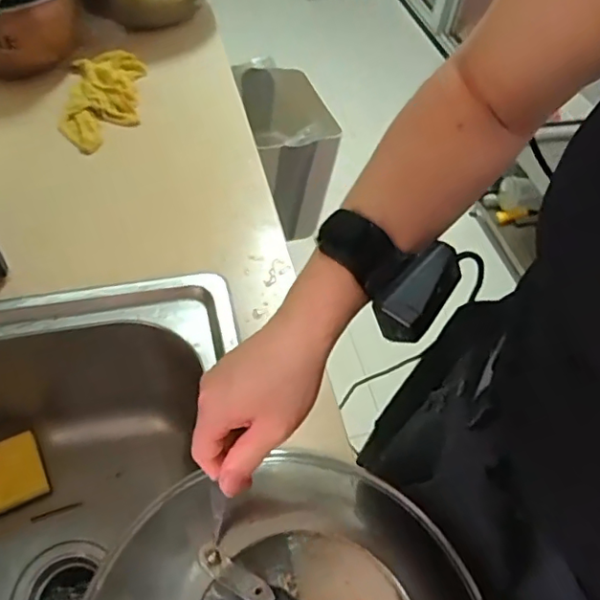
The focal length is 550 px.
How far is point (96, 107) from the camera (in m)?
0.755
